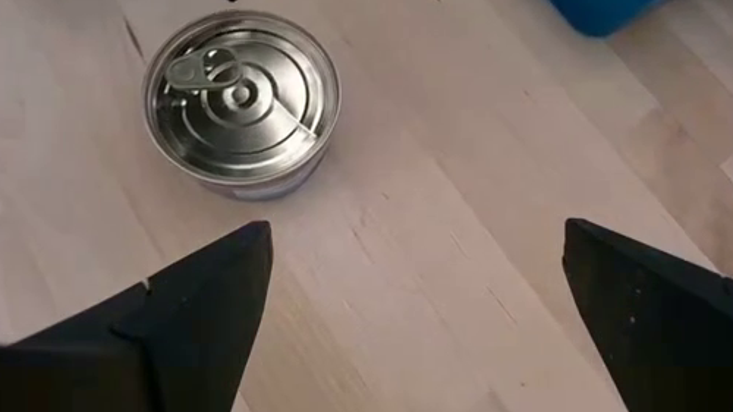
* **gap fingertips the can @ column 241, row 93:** 133 mm
